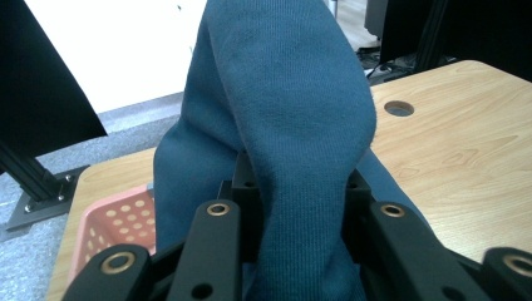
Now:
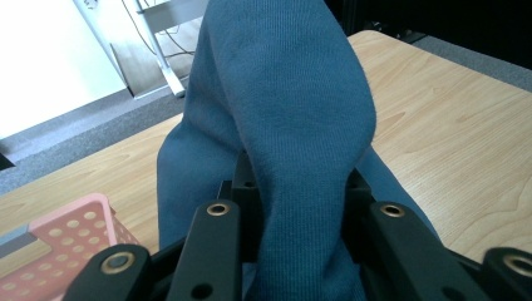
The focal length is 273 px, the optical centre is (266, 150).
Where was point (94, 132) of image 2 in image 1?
[167, 121]
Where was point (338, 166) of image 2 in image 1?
on the gripper
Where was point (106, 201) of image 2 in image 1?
hidden
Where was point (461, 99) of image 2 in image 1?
out of view
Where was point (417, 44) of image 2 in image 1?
hidden
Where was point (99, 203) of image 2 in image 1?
hidden
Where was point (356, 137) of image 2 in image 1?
on the gripper
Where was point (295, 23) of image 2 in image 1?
moved
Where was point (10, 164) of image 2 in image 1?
[104, 136]
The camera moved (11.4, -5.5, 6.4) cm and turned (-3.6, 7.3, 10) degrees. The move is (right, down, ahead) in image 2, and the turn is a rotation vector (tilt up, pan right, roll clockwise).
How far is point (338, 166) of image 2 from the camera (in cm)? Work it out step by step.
In image 1: it moves with the camera, so can't triangulate
Depth ≈ 7.4 cm
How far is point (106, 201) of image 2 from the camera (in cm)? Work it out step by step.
In image 1: hidden, so can't triangulate
Depth ≈ 23.7 cm
